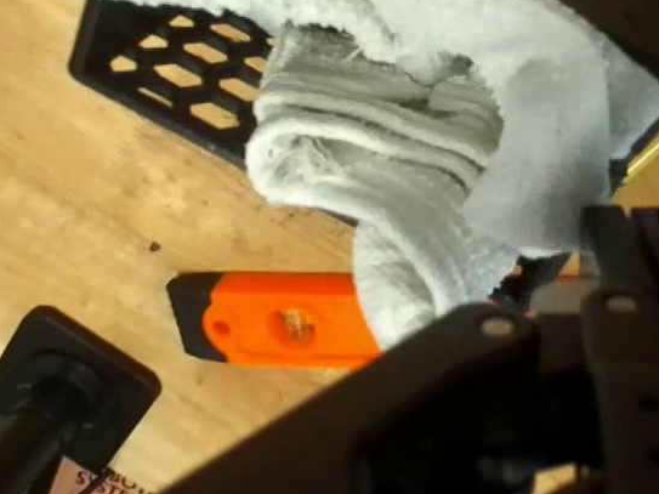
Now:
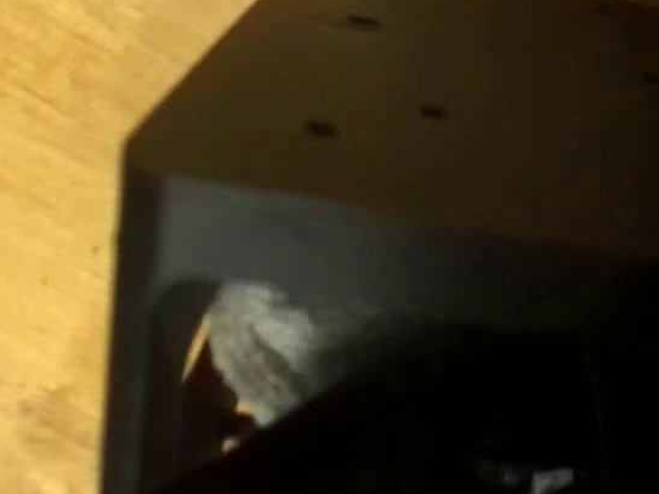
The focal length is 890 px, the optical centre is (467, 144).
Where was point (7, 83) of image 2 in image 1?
out of view
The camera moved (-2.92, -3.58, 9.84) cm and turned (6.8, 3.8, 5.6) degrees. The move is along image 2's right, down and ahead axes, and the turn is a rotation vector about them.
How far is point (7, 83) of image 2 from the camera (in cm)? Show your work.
Match in image 1: out of view, so can't triangulate
Depth ≈ 23.8 cm
